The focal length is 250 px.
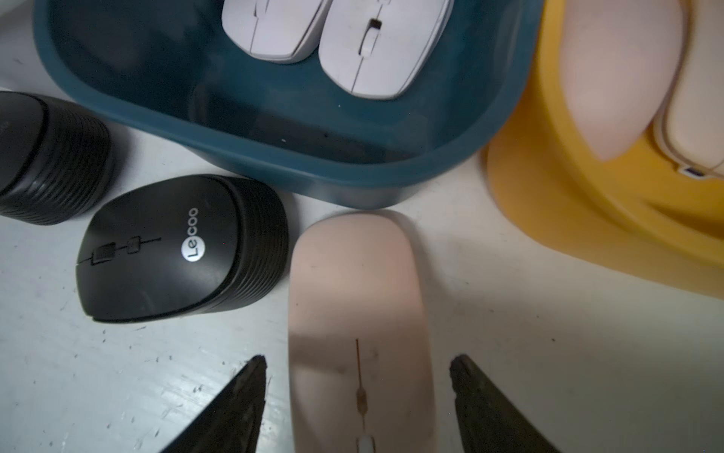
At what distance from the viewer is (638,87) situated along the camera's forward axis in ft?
0.362

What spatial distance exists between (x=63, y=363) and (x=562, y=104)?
0.227 metres

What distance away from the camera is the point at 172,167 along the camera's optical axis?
14.3 cm

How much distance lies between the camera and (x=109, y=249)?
0.357 feet

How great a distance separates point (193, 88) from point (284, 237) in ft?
0.316

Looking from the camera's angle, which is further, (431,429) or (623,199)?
(431,429)

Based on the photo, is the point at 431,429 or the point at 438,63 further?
the point at 438,63

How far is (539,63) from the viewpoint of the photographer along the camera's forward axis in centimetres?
7.5

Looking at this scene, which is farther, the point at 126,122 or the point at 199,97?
the point at 199,97

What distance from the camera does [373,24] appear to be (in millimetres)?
129

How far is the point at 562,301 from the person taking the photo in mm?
123

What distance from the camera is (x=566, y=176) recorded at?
0.250ft

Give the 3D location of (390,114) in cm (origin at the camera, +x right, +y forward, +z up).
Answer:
(1.7, 14.1, 5.7)

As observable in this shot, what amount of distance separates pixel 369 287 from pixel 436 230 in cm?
4.9

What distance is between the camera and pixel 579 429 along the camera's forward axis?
0.366 feet

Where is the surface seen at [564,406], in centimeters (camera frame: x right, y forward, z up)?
(9.2, 11.3, -7.6)

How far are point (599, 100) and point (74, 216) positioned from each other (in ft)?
0.840

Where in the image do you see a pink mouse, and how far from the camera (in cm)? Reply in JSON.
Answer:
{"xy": [352, 282], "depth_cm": 10.6}
